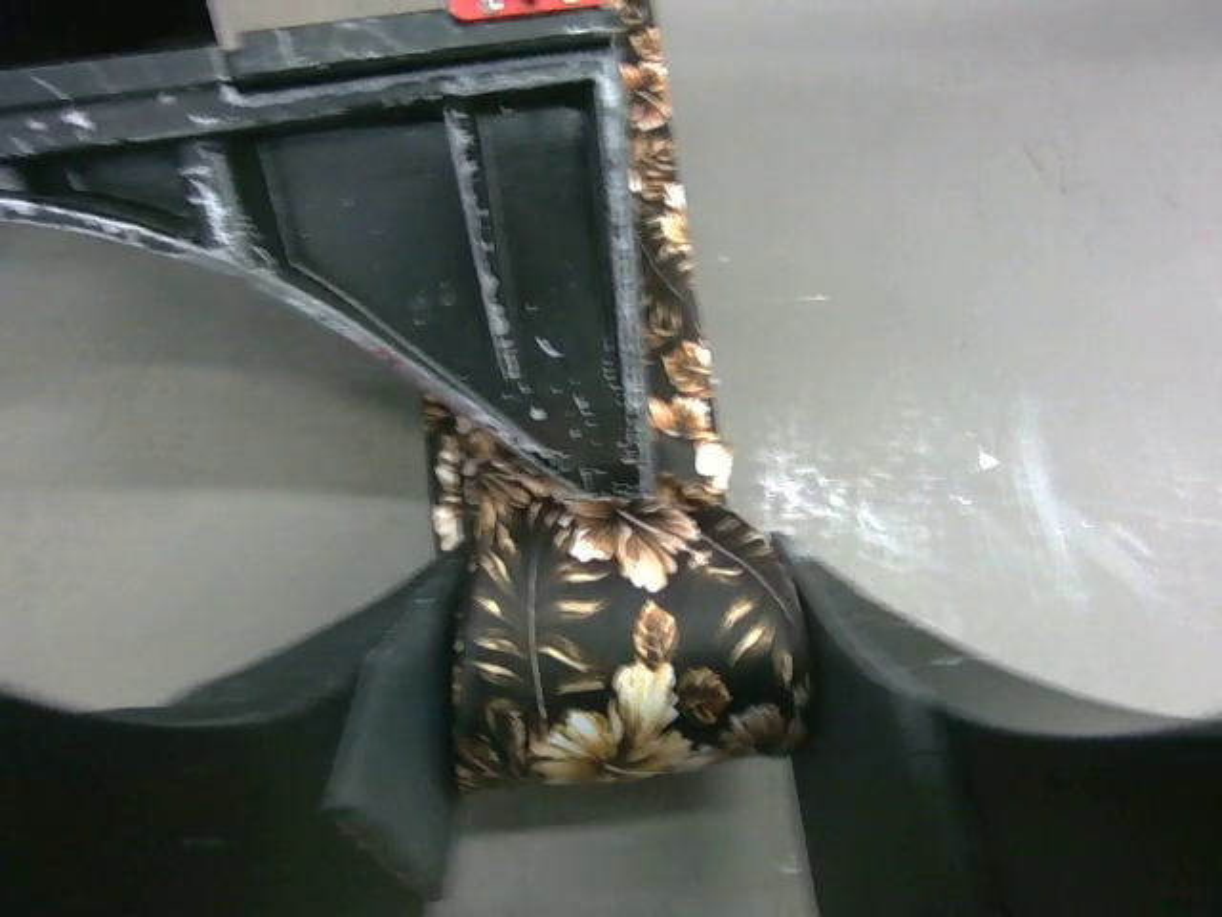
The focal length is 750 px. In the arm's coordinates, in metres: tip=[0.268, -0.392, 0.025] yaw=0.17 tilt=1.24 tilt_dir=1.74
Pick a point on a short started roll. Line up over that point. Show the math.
Short started roll: at (611, 650)
Where the gripper would land: (625, 555)
Gap right in the picture ≈ -0.002 m
Gap up in the picture ≈ -0.024 m
Picture right, in the arm's axes = (cos(yaw), sin(yaw)) = (cos(0.17), sin(0.17)) = (0.986, 0.169)
Picture up, in the arm's axes = (-sin(yaw), cos(yaw)) = (-0.169, 0.986)
Move = gap right × picture right + gap up × picture up = -0.002 × (0.986, 0.169) + (-0.024) × (-0.169, 0.986) = (0.002, -0.024) m
Goal = tip + move = (0.268, -0.392) + (0.002, -0.024) = (0.270, -0.416) m
Length of the move = √(0.002² + (-0.024)²) = 0.024 m
Lined up before moving (within 0.02 m)? 0.024 ≥ 0.02, so no
